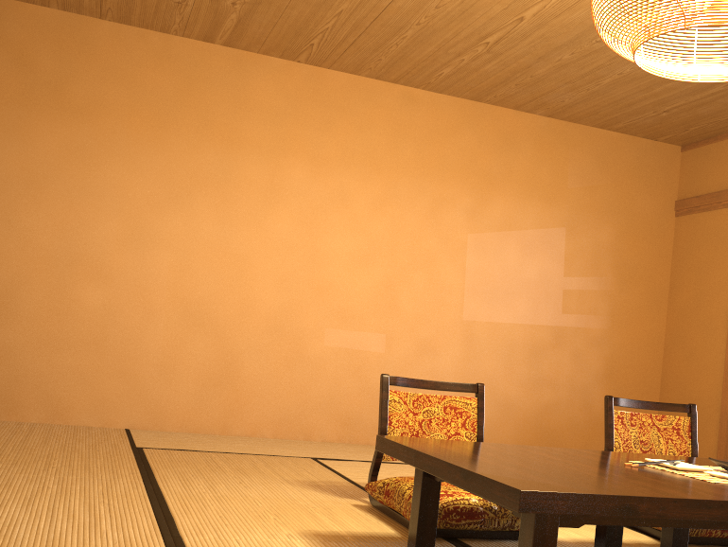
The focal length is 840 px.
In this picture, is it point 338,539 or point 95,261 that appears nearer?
point 338,539

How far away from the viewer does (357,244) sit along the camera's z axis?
18.8ft

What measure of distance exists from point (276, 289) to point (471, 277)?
55.9 inches

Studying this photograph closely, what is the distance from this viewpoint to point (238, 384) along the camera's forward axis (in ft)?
17.8

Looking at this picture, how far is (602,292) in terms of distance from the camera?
6330mm

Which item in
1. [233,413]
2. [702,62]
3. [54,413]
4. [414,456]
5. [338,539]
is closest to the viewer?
[414,456]

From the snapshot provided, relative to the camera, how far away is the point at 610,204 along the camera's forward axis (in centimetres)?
639

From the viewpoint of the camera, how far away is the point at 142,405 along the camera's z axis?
5241mm

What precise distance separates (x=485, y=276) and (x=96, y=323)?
8.76ft

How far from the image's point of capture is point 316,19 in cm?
491

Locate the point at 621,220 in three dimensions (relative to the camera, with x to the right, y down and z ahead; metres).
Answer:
(1.98, -0.40, 6.41)

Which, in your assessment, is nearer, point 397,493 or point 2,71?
point 397,493

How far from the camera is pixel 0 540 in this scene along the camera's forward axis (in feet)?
7.62

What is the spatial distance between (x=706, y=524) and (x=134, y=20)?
4448 mm

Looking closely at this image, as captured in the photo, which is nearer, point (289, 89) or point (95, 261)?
point (95, 261)

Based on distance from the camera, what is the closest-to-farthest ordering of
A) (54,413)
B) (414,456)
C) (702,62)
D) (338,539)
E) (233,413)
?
(414,456)
(338,539)
(702,62)
(54,413)
(233,413)

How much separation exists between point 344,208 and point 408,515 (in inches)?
121

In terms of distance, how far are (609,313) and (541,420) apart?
986mm

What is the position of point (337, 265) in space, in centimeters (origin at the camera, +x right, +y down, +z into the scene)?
(-18, -5, 569)

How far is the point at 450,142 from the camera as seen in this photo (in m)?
6.00

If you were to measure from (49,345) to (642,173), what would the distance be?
4.46 metres

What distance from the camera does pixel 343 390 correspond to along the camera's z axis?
18.5ft

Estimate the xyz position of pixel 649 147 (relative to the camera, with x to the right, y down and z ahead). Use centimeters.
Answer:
(222, -98, 653)
